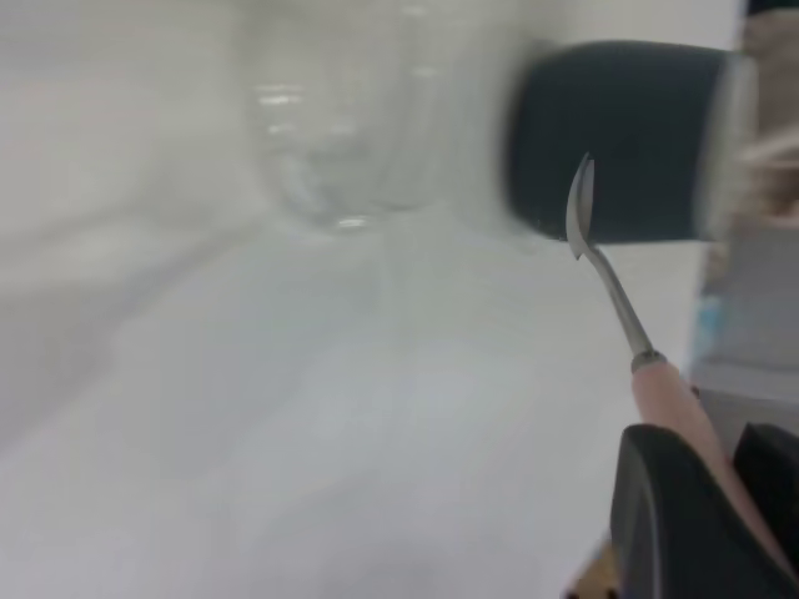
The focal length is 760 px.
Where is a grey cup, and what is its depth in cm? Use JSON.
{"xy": [618, 137], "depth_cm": 31.4}
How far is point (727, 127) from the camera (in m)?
0.31
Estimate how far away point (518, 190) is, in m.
0.35
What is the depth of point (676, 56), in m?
0.32
